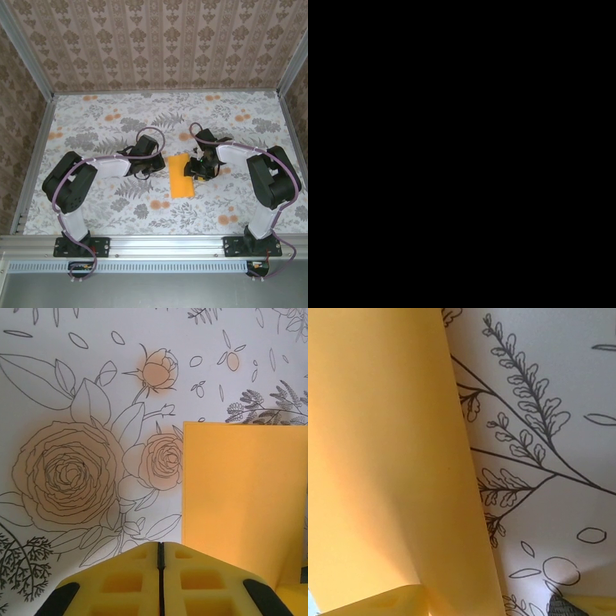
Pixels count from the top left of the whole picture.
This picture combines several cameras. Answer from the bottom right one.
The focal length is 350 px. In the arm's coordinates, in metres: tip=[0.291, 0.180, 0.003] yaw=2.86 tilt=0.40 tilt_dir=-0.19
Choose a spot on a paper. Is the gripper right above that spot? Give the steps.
Paper: at (343, 432)
Where the gripper would land: (501, 598)
Error right in the picture ≈ -0.037 m
Error up in the picture ≈ 0.045 m
Picture right, in the arm's axes = (cos(yaw), sin(yaw)) = (cos(2.86), sin(2.86)) = (-0.961, 0.278)
Picture up, in the arm's axes = (-sin(yaw), cos(yaw)) = (-0.278, -0.961)
Move = error right × picture right + error up × picture up = -0.037 × (-0.961, 0.278) + 0.045 × (-0.278, -0.961) = (0.023, -0.054) m
Target = tip + move = (0.291, 0.180) + (0.023, -0.054) = (0.314, 0.126) m
Distance to move = √(0.023² + (-0.054)²) = 0.059 m
Lined up (within 0.02 m)? 0.059 ≥ 0.02, so no
